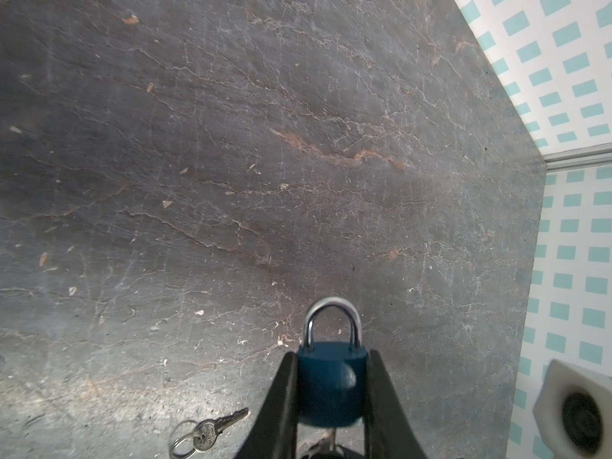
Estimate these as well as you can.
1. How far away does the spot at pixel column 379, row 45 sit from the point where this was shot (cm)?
28 centimetres
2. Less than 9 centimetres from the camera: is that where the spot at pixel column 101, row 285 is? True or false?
false
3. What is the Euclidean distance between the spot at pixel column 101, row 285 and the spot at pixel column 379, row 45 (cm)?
33 centimetres
